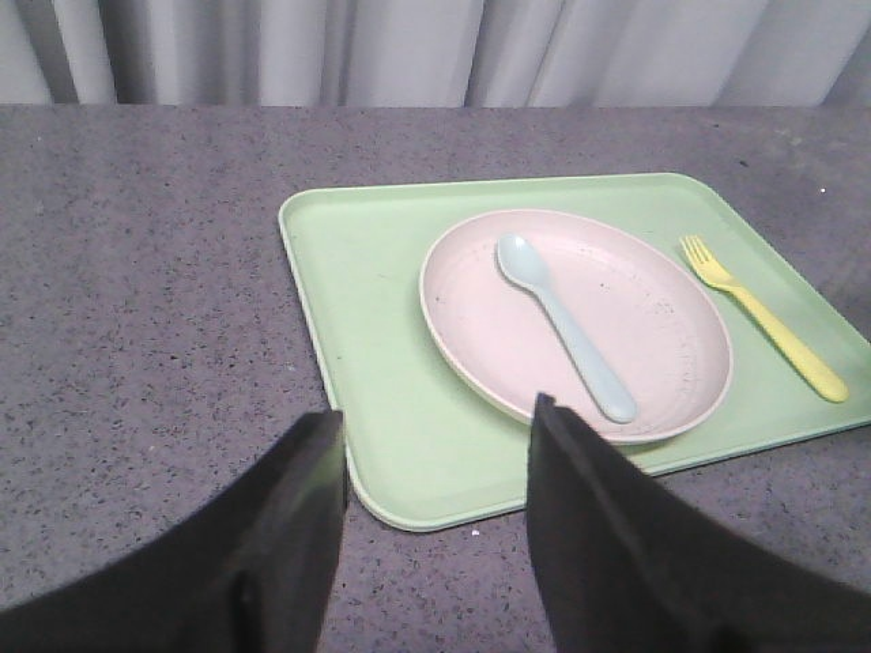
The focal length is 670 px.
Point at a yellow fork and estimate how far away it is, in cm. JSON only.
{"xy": [712, 272], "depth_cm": 50.9}
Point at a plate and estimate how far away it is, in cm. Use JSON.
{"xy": [648, 316], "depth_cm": 45.6}
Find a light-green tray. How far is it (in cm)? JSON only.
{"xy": [437, 459], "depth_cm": 34.9}
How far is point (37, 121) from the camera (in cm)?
50.2
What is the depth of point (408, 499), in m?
0.329
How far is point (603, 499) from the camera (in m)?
0.084
